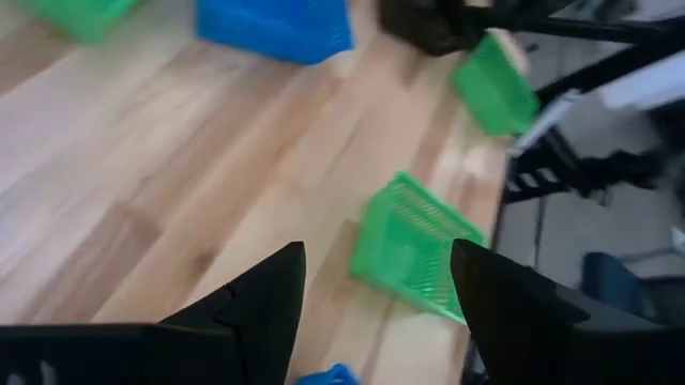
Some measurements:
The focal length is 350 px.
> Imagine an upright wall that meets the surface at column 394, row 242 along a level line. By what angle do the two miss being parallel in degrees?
87
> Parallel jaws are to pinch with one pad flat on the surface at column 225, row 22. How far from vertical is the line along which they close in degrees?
84
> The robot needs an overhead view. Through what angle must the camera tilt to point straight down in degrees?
40
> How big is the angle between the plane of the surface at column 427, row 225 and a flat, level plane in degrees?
70
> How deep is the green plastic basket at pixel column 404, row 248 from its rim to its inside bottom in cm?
5.3
